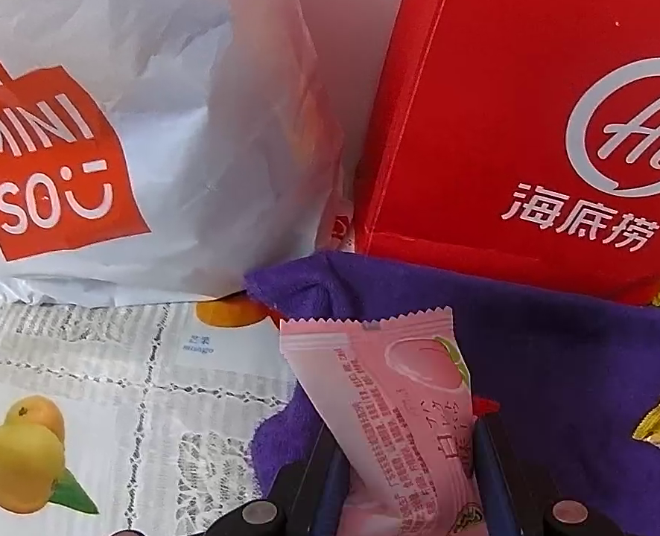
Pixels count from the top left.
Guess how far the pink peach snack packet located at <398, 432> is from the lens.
103 mm.
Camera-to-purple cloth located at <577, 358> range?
259 mm.
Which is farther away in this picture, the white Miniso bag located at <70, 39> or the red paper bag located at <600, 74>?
The red paper bag.
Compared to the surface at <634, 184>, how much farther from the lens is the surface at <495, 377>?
51 mm.
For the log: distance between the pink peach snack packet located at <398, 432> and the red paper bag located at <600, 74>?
159 mm.
